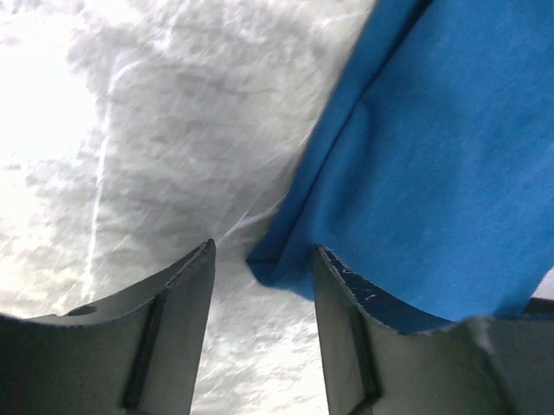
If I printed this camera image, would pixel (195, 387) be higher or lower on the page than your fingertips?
lower
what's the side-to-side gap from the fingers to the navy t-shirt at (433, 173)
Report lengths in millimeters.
right: 77 mm
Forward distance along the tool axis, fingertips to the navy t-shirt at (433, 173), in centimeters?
around 3.0 cm
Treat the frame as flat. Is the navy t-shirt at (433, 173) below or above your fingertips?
above
